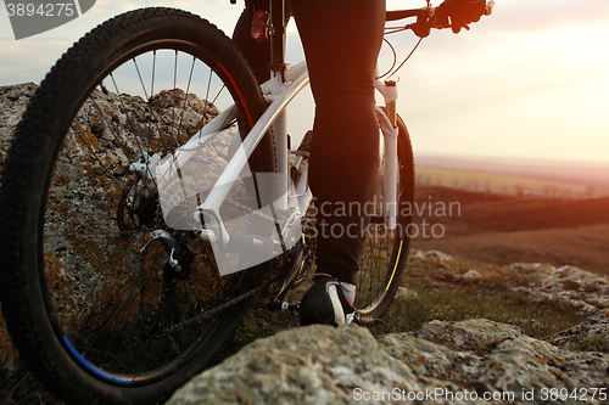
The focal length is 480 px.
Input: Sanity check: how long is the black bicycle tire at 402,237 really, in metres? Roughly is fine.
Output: 0.7 meters
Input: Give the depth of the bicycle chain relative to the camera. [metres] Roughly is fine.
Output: 1.0 meters
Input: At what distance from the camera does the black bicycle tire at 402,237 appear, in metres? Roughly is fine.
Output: 1.7 meters
